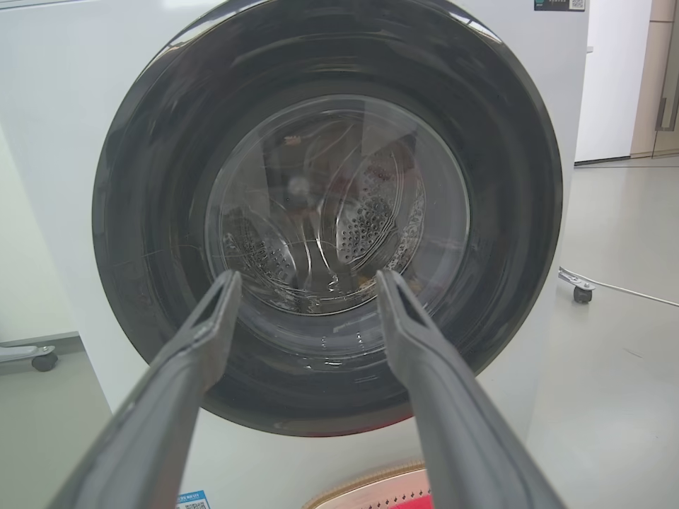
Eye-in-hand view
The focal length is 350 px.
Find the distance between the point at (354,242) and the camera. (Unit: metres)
0.427 m
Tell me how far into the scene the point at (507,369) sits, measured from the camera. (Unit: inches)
21.0 in
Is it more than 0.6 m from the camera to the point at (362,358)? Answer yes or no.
No
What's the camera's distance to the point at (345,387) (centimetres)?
42.9 cm
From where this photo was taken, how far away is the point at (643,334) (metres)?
1.000 m
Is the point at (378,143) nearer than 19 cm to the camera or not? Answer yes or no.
No
